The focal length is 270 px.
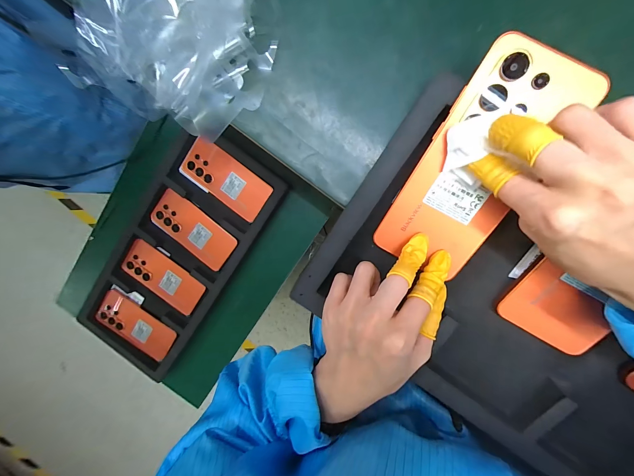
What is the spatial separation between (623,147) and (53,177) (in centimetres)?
76.5

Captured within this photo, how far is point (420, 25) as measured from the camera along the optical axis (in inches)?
8.57

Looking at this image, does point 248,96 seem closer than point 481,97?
No

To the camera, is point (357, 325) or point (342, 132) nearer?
point (357, 325)

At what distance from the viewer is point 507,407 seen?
252mm

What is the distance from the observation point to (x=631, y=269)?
14.8cm

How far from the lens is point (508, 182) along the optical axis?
0.166m

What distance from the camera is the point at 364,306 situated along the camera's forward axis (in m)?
0.208

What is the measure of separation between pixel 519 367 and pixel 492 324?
0.155 feet

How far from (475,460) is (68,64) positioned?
693 millimetres

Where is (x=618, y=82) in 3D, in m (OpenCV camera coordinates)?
(0.237, -0.122, 0.211)

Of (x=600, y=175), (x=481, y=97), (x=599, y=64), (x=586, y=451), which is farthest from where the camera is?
(x=586, y=451)

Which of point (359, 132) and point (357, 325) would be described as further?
point (359, 132)

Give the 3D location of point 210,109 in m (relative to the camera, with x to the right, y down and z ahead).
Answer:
(-0.101, -0.122, 0.254)

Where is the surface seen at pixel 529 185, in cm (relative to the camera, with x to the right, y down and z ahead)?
(12.5, -3.1, 15.8)

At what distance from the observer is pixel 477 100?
0.187m

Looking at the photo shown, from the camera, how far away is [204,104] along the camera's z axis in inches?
9.86

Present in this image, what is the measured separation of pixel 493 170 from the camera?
0.568ft

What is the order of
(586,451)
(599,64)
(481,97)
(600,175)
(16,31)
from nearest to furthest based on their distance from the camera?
(600,175) → (481,97) → (599,64) → (586,451) → (16,31)

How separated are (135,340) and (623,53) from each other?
2.455ft

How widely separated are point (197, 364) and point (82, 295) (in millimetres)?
259

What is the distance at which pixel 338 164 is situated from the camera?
0.797 feet

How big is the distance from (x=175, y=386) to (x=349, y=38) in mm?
639
